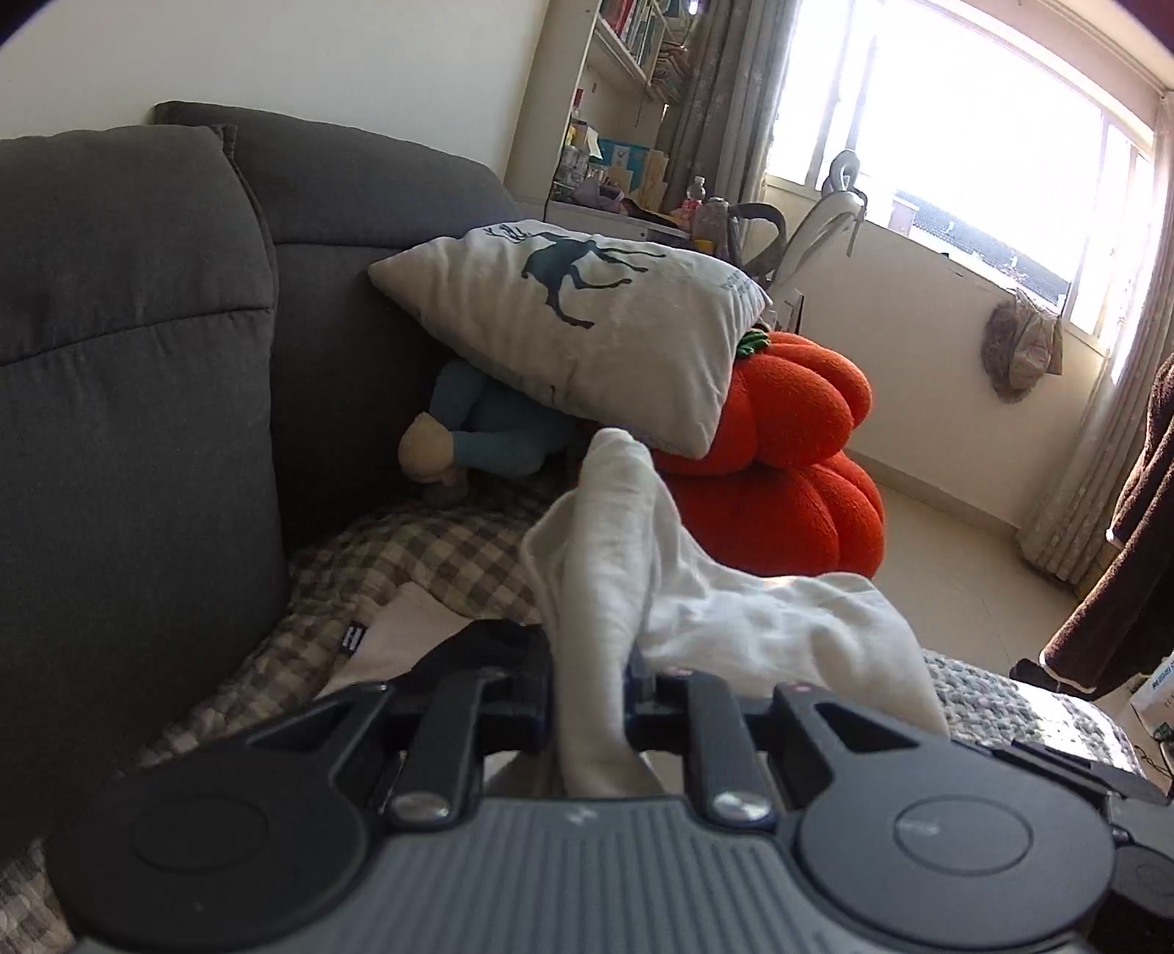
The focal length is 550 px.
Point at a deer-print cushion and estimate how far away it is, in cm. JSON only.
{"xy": [617, 332], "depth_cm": 49.7}
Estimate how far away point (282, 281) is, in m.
0.41
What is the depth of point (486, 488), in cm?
63.3
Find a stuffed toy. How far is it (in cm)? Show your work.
Position in the image: (483, 425)
Edges: (422, 413), (527, 474)
Apparent size = sqrt((527 - 422)**2 + (474 - 413)**2) = 121 px
Real size ~ 12.1 cm
Distance from the camera = focal length * real size / apparent size = 550 * 12.1 / 121 = 55.0 cm
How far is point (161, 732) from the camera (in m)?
0.28
